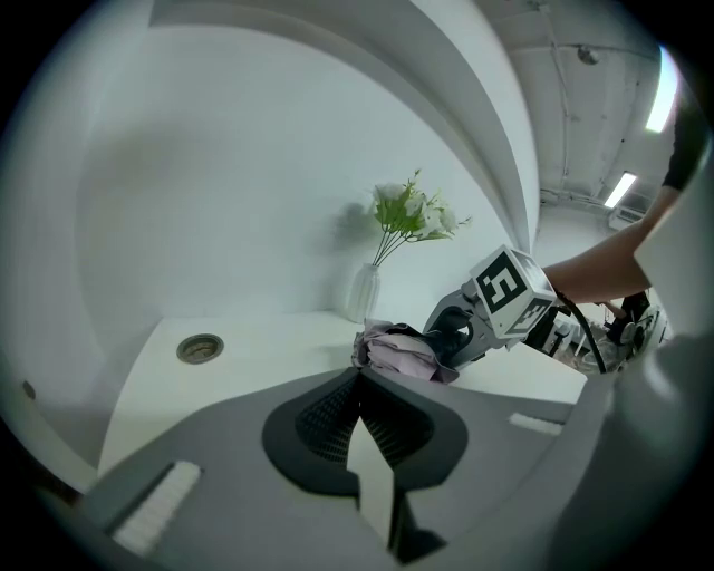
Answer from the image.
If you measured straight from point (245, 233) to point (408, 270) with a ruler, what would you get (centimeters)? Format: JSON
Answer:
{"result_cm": 43.5}
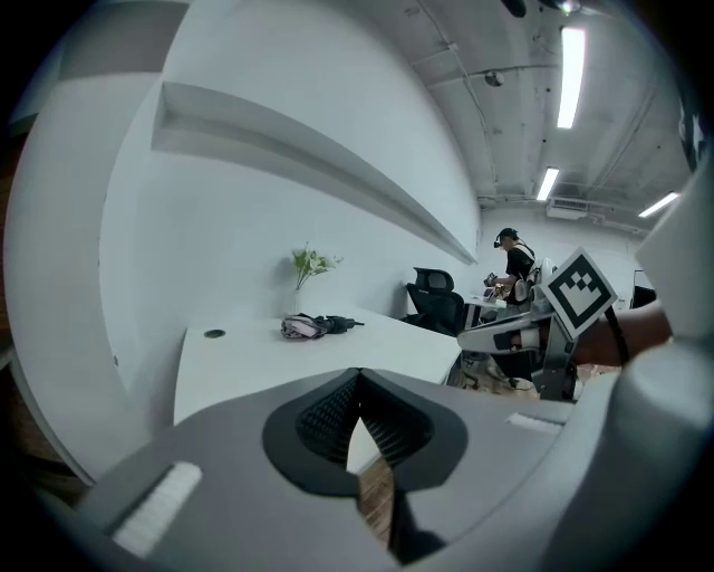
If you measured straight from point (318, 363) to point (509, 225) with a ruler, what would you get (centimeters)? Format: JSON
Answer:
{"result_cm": 535.5}
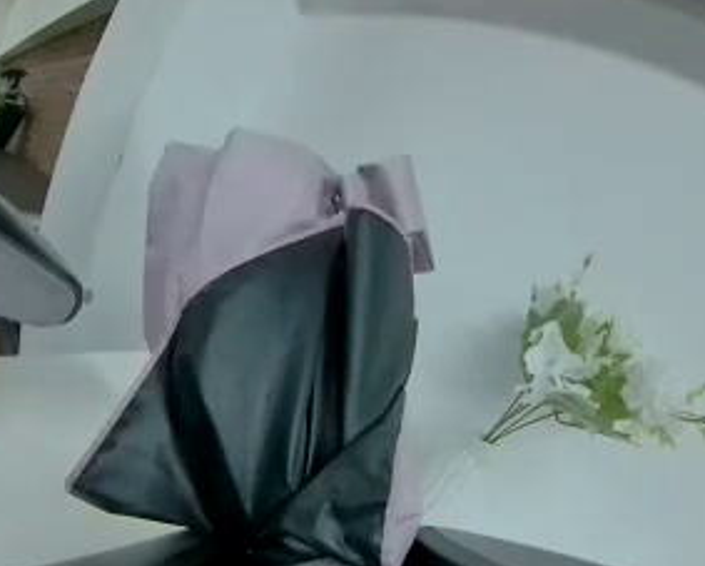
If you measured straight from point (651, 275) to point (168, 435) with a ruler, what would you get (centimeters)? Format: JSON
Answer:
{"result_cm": 43.2}
